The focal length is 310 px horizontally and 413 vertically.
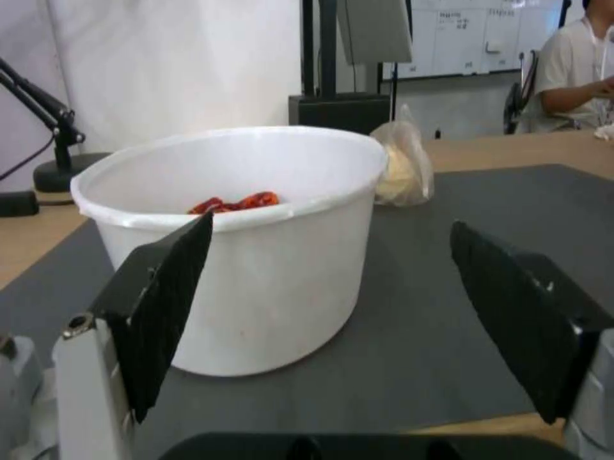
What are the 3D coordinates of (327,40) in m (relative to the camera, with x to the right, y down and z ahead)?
(0.057, -0.391, 0.849)

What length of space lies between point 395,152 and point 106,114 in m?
0.68

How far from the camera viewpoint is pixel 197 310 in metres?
0.19

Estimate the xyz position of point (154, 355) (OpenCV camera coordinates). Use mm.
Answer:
(-43, 27, 88)

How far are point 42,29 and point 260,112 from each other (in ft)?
1.53

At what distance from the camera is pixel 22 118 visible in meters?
0.68

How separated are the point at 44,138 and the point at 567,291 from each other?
91.6 centimetres

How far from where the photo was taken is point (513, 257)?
0.09 m

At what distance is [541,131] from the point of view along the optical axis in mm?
1867

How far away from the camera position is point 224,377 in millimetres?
210

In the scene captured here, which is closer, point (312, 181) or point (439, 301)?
point (439, 301)

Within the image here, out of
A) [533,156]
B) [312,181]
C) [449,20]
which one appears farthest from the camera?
[449,20]

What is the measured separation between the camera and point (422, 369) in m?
0.20

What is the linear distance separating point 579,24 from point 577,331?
8.119ft

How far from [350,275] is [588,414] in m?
0.15

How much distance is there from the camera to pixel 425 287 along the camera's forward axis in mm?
274

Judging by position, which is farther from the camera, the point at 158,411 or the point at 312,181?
the point at 312,181

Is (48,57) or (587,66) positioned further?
(587,66)

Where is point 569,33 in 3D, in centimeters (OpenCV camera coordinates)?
(151.1, -85.1, 176.8)

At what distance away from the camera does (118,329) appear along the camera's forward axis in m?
0.08

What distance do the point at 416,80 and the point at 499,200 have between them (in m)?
2.62

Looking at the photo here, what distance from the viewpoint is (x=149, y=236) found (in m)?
0.17

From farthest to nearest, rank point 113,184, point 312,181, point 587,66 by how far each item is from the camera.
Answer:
point 587,66 → point 312,181 → point 113,184
